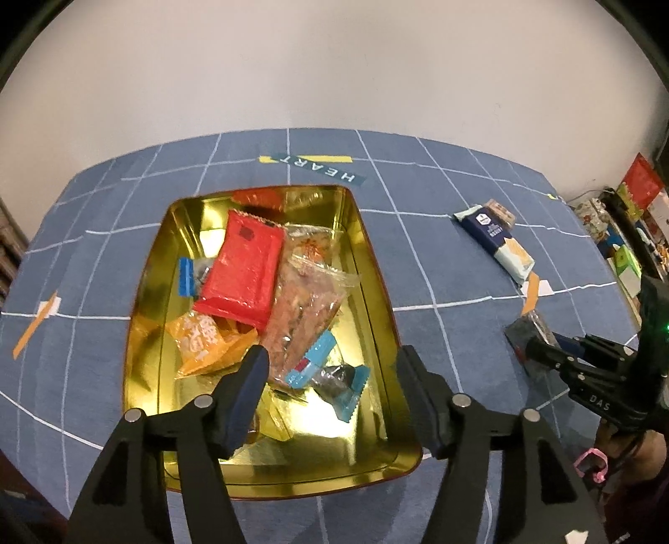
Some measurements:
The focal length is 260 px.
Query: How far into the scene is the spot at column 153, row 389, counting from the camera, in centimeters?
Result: 14.5 centimeters
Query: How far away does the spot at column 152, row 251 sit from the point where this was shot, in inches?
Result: 6.6 inches
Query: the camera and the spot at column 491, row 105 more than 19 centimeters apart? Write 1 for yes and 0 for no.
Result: 1
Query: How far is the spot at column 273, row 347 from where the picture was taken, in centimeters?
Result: 16.8 centimeters
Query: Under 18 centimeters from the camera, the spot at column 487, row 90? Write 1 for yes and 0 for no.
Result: 0
